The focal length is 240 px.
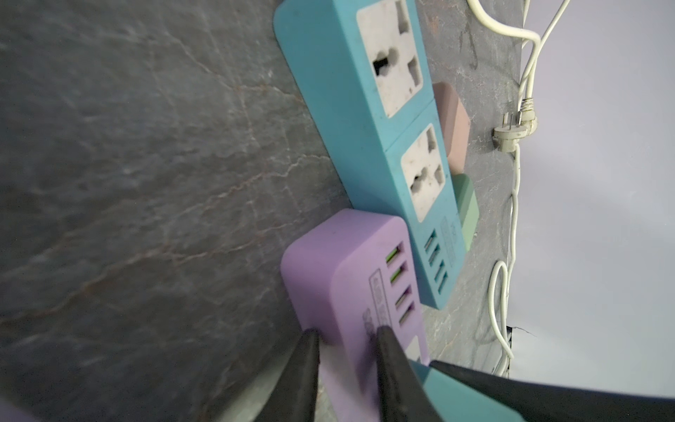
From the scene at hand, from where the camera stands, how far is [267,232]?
0.092 metres

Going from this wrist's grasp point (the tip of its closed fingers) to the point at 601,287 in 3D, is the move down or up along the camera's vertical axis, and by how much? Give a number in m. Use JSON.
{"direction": "down", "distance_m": 0.075}

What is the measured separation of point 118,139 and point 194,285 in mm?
44

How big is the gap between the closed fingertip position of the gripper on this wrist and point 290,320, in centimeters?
2.3

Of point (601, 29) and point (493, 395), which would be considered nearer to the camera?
point (493, 395)

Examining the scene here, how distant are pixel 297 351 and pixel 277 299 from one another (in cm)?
2.4

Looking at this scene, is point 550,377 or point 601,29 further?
point 550,377

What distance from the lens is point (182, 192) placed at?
0.236 ft

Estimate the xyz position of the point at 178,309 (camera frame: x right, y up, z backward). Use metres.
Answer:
(-0.050, -0.029, -0.073)

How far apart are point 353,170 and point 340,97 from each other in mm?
30

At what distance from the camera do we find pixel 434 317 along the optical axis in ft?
0.677

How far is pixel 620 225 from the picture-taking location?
1.218 ft

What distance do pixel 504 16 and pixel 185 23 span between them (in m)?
0.377

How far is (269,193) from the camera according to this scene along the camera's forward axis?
0.301 feet

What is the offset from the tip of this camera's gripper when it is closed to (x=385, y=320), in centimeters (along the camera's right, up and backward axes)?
(1.9, 0.7, -0.4)

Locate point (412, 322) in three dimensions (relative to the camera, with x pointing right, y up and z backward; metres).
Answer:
(0.034, -0.052, -0.114)

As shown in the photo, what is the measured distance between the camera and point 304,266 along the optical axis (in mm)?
88

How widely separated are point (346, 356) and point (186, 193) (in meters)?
0.074

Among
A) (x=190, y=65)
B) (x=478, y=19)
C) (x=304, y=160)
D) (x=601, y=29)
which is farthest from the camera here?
(x=601, y=29)

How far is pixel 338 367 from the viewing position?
93 millimetres

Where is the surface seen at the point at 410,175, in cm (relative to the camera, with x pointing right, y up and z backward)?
(3.0, 1.3, -10.4)

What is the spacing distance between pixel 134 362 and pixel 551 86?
0.577 meters

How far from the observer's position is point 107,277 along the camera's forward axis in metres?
0.061

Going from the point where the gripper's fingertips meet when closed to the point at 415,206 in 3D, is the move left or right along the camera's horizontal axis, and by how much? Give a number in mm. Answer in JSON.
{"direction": "right", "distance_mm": 35}

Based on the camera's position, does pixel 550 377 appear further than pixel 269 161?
Yes

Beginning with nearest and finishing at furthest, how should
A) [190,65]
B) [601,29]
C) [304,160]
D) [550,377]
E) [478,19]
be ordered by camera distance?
1. [190,65]
2. [304,160]
3. [478,19]
4. [601,29]
5. [550,377]

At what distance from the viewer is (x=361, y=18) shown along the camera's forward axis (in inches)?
3.03
